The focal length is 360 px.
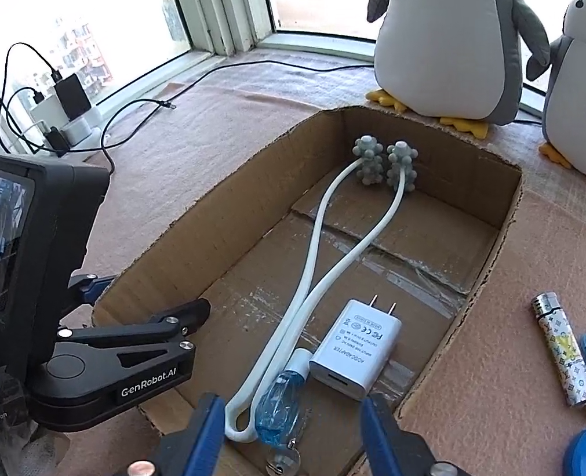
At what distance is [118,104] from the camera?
0.521m

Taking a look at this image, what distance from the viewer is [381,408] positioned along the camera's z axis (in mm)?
100

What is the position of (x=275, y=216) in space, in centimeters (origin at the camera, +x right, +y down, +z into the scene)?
(-1.4, -1.7, 28.6)

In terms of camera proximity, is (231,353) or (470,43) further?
(470,43)

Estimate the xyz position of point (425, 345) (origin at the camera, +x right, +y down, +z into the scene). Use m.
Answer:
(0.081, 0.063, 0.200)

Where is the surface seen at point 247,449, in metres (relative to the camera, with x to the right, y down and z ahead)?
(-0.026, 0.116, 0.172)

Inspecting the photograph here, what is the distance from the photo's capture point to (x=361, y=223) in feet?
0.882

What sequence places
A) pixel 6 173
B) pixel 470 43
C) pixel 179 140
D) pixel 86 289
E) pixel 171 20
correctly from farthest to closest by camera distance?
1. pixel 171 20
2. pixel 179 140
3. pixel 470 43
4. pixel 86 289
5. pixel 6 173

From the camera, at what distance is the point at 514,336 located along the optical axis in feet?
0.650

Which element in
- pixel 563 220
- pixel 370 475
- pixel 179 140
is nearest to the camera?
pixel 370 475

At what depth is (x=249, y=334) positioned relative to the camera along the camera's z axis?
0.728 ft

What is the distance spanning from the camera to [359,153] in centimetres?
27.0

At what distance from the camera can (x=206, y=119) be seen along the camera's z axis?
17.54 inches

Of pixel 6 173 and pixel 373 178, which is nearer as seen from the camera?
pixel 6 173

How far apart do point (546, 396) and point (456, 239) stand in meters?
0.129

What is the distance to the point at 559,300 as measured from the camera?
0.209 metres

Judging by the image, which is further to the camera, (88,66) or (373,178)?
(88,66)

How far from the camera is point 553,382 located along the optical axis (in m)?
0.171

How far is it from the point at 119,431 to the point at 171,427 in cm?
8.5

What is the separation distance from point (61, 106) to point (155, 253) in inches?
15.19

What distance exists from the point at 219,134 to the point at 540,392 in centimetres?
40.2

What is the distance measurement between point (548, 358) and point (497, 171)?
5.23 inches

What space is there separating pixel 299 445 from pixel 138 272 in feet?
0.461
